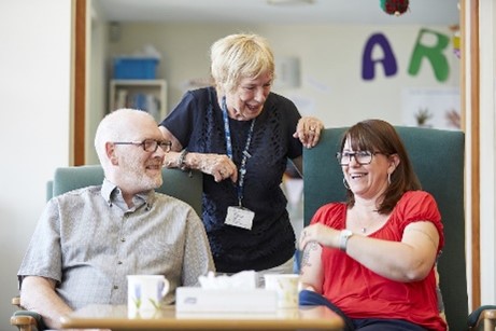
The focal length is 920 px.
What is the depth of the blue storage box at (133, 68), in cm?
786.7
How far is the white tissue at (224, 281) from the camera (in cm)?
201.4
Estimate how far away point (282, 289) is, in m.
2.031
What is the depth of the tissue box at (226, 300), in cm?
189.3
